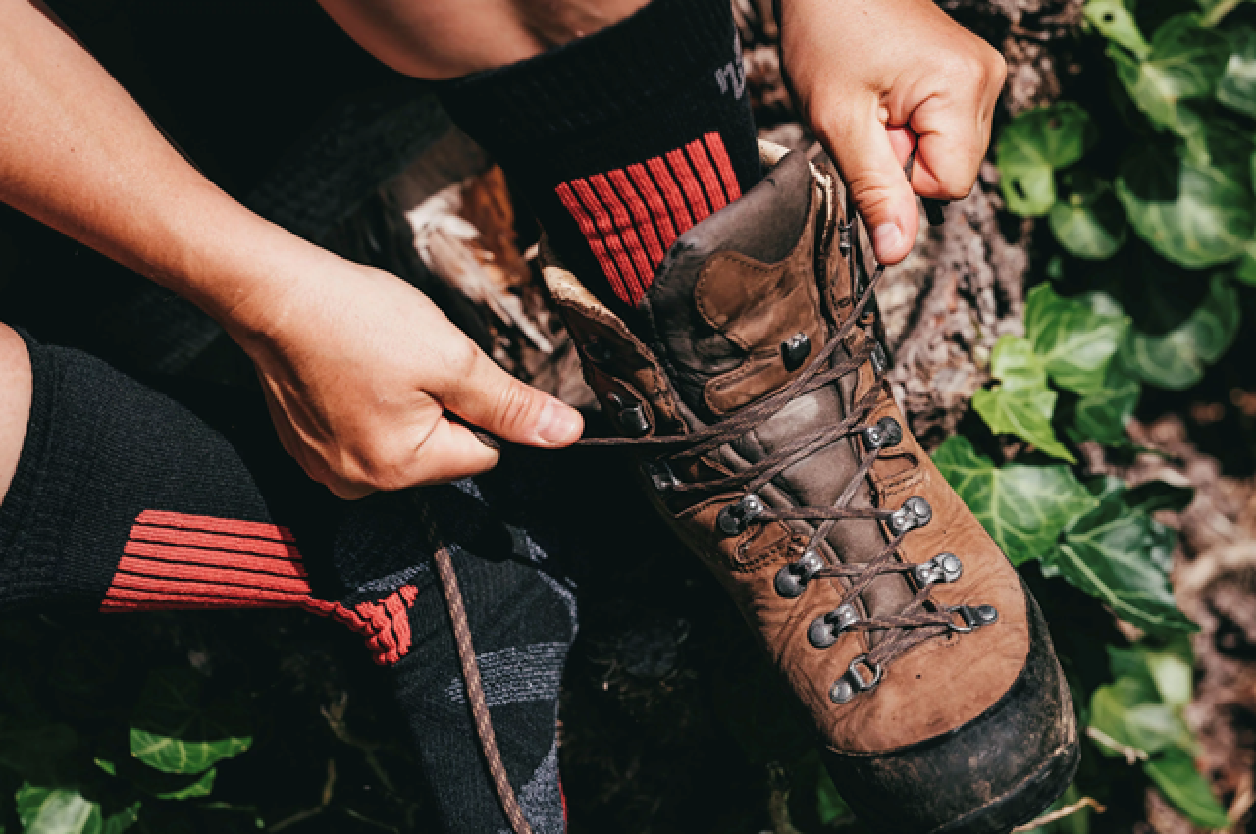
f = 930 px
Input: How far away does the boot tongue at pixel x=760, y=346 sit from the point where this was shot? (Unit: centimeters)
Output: ~34.7 centimetres.
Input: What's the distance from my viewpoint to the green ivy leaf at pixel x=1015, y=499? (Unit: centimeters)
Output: ~46.9 centimetres.
